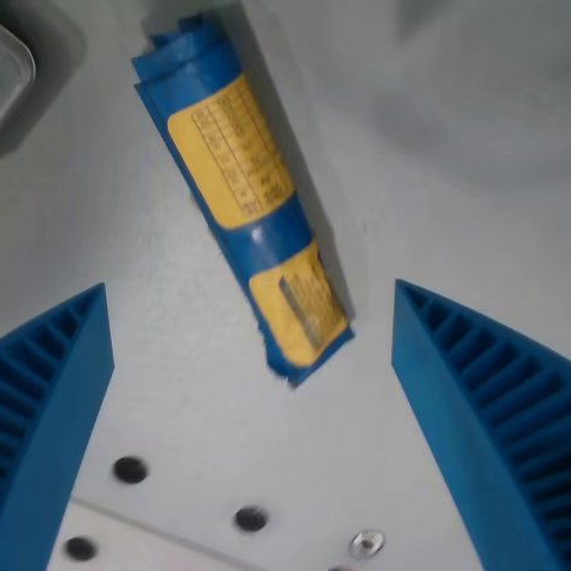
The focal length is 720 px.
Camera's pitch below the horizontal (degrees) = 64
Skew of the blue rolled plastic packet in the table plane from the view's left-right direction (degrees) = 68
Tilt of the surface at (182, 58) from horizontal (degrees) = 19
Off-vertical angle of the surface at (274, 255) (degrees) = 87
